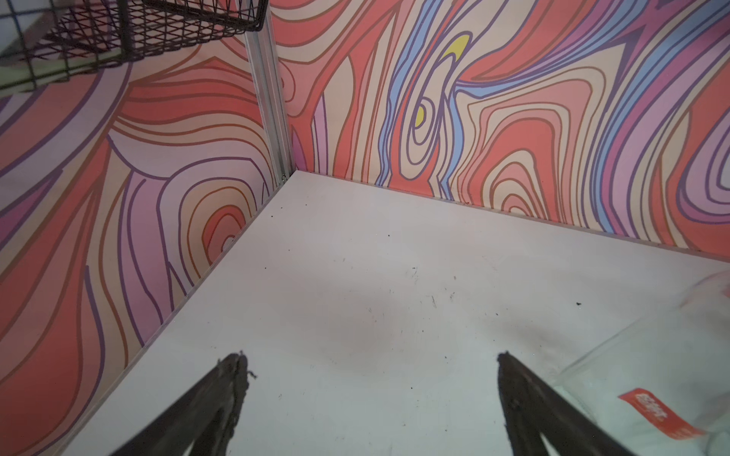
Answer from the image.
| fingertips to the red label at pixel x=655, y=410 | 20.7cm |
